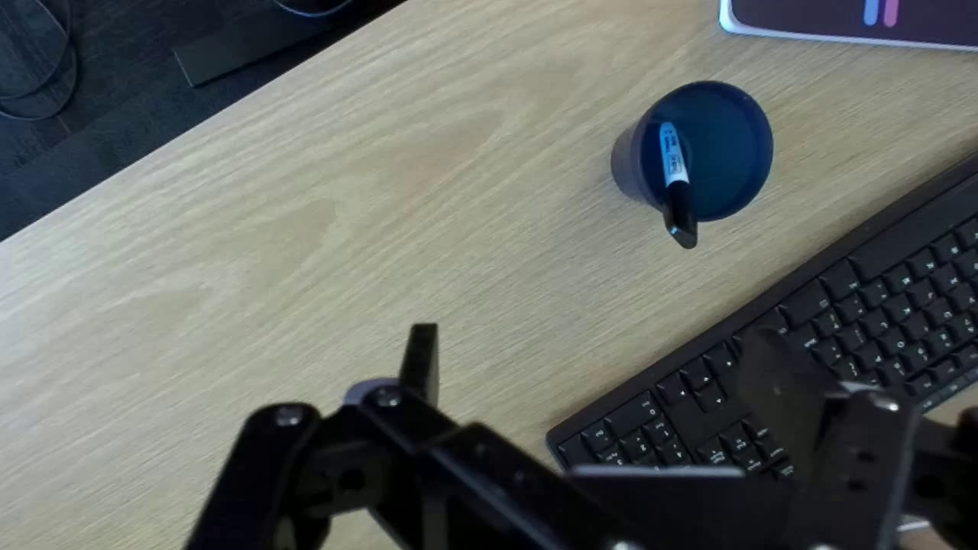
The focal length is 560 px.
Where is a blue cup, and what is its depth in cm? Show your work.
Pixel: (718, 119)
Opposite edges: (652, 107), (744, 206)
Size in pixels = √((744 − 652)² + (206 − 107)²) = 135 px
True size ≈ 7.5 cm
Distance from the camera = focal length × true size / size in pixels = 560 × 7.5 / 135 = 31.1 cm
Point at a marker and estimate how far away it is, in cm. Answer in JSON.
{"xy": [681, 218], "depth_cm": 28.8}
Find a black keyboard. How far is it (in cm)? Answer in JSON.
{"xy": [874, 306], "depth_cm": 39.8}
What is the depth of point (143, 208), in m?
0.374
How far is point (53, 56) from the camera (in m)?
1.051
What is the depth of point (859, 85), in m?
0.394
